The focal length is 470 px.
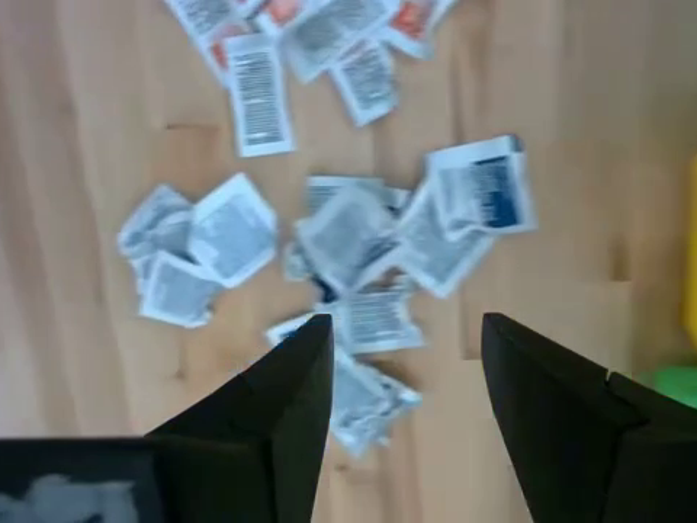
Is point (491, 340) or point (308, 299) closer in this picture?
point (491, 340)

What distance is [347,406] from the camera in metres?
0.302

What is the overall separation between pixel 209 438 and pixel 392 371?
9.81 inches

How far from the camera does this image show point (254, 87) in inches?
10.64

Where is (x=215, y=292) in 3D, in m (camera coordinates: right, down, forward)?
(-0.083, 0.020, 0.304)

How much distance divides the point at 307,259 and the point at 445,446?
0.494 feet

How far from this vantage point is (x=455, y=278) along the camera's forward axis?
0.270m

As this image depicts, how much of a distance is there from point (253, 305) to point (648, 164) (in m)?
0.240

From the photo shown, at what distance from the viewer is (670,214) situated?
0.783ft

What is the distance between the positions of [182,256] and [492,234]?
18.4 centimetres

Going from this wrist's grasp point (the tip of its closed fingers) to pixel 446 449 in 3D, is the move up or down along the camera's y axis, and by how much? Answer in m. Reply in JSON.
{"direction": "down", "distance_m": 0.103}

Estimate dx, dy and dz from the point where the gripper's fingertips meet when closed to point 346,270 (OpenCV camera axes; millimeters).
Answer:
(-17, -13, 165)

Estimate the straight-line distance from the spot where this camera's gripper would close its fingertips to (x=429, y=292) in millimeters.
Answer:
172

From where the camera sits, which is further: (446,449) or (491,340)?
(446,449)

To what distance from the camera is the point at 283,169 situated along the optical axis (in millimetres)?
281

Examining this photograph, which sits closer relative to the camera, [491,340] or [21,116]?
[491,340]

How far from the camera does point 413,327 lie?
286 millimetres

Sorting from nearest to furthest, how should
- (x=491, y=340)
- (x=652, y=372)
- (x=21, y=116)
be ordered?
(x=491, y=340)
(x=652, y=372)
(x=21, y=116)

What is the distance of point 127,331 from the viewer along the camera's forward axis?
1.104 ft

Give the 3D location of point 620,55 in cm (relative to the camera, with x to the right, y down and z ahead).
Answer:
(13.6, -10.2, 22.7)

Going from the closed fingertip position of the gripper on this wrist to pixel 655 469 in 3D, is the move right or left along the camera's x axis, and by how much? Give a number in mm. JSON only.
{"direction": "right", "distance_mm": 18}

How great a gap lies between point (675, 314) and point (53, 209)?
37.6 centimetres

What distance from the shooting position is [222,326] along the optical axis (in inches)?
12.48

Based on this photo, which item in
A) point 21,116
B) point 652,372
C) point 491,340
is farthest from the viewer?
point 21,116

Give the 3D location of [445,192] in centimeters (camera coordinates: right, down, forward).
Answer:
(5.4, -3.8, 26.0)

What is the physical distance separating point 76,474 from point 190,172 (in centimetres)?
27.9

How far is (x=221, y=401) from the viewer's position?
67mm
